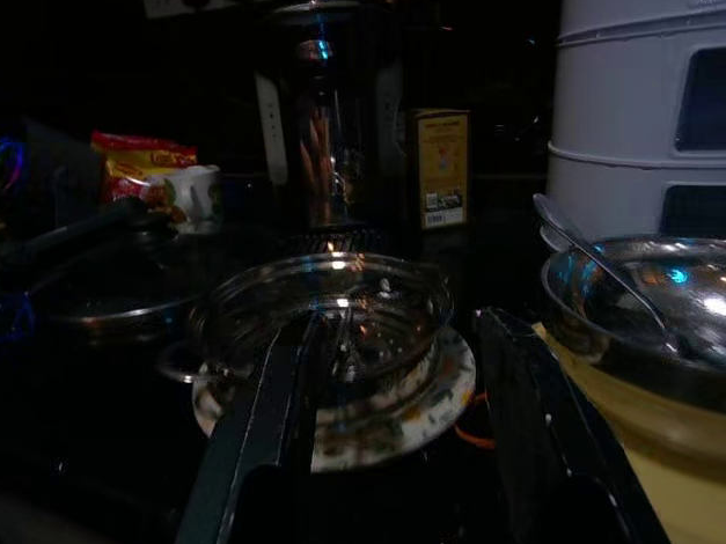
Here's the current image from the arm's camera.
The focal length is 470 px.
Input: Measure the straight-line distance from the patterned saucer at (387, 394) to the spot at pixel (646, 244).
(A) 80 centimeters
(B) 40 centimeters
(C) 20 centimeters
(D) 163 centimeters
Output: C
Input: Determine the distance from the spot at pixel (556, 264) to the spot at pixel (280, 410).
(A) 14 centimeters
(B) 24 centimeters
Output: B
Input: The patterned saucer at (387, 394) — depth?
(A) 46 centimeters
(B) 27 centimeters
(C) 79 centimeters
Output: B
